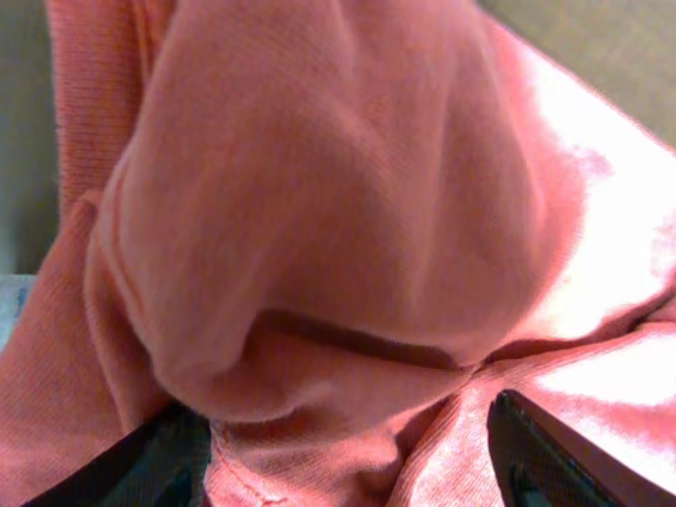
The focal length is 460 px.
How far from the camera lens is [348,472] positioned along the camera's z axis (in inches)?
4.29

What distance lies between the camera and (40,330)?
0.268 feet

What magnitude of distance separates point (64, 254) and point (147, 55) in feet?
0.125

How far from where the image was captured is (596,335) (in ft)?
0.437

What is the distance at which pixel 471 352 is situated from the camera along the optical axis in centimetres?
11.0

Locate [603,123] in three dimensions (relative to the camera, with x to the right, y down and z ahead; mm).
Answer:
(73, -36, 122)

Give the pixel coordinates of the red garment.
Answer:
(347, 185)

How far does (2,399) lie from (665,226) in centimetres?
17.0

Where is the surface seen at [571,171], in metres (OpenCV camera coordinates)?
(0.061, -0.022, 0.118)

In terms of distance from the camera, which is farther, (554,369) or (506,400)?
(554,369)

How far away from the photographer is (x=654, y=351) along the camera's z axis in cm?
13.4

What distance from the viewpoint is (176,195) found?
0.072 metres

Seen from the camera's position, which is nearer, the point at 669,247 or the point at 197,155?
the point at 197,155

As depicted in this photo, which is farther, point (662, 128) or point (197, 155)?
point (662, 128)

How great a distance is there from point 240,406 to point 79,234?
4.2 centimetres

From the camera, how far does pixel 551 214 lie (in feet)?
0.380

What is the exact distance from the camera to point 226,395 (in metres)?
0.083

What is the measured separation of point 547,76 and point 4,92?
117 mm
